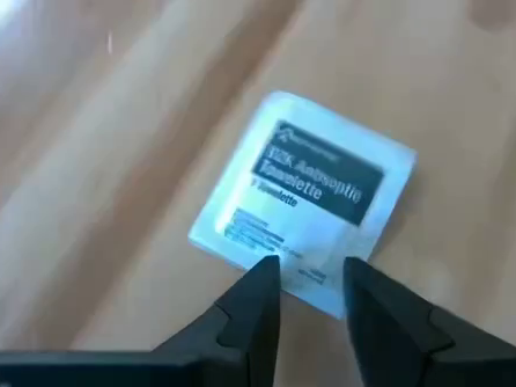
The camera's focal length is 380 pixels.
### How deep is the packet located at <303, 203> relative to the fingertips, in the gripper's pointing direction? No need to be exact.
0.01 m

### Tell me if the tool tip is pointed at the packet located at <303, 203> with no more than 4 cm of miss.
yep

